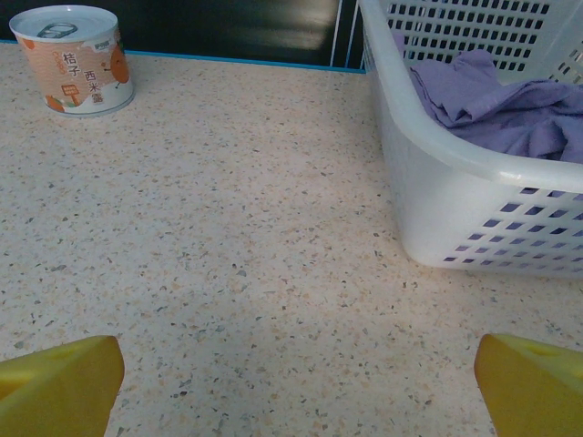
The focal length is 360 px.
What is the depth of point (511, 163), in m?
0.124
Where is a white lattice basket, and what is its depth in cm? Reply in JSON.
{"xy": [437, 200], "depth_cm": 16.5}
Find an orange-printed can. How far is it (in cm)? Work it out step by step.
Location: (78, 59)
Opposite edges: (33, 70), (121, 48)
Size in pixels = √((121 − 33)² + (70 − 48)²) = 91 px
True size ≈ 6.7 cm
Distance = focal length × true size / size in pixels = 360 × 6.7 / 91 = 26.5 cm
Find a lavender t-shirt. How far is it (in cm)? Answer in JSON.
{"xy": [509, 105], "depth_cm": 25.6}
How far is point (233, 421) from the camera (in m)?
0.152
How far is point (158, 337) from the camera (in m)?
0.174
